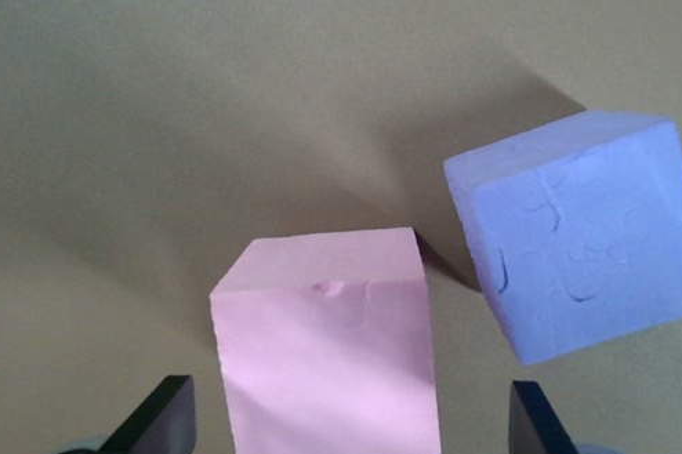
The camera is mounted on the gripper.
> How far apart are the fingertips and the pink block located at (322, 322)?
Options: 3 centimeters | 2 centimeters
3 centimeters
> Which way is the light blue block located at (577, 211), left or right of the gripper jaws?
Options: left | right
right
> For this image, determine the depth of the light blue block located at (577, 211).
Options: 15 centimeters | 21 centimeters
15 centimeters
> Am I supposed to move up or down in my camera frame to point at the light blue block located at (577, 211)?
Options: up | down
up
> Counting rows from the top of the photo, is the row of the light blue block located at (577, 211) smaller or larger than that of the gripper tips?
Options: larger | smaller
smaller
